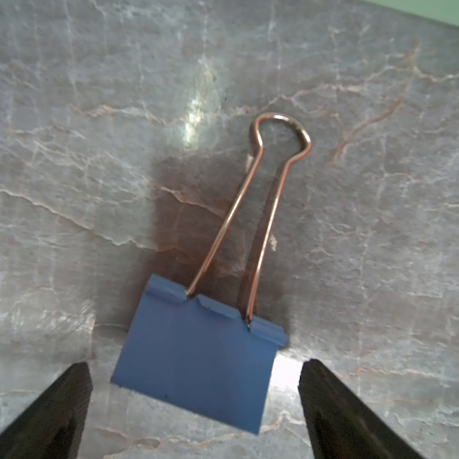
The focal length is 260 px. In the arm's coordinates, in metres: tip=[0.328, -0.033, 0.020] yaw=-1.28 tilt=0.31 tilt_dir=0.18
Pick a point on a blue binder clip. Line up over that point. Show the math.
Blue binder clip: pixel (196, 357)
Going straight down, the gripper lands at: (195, 372)
Error right in the image ≈ -0.001 m
Error up in the image ≈ 0.012 m
Image right, in the arm's axes = (cos(yaw), sin(yaw)) = (cos(-1.28), sin(-1.28)) = (0.287, -0.958)
Image up, in the arm's axes = (-sin(yaw), cos(yaw)) = (0.958, 0.287)
Move = error right × image right + error up × image up = -0.001 × (0.287, -0.958) + 0.012 × (0.958, 0.287) = (0.011, 0.004) m
Goal = tip + move = (0.328, -0.033) + (0.011, 0.004) = (0.339, -0.029) m
Length of the move = √(0.011² + 0.004²) = 0.012 m
Lined up before moving (within 0.02 m)? 0.012 < 0.02, so yes
